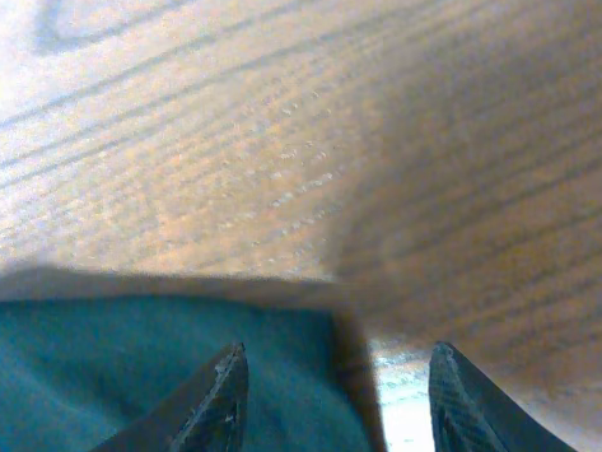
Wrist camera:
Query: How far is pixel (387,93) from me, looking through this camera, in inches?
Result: 5.0 in
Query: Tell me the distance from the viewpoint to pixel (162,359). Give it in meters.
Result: 0.151 m
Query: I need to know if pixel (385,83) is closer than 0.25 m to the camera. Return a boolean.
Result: true
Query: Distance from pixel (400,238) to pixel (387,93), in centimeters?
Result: 4.5 cm
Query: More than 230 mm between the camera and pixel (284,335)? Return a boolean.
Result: false
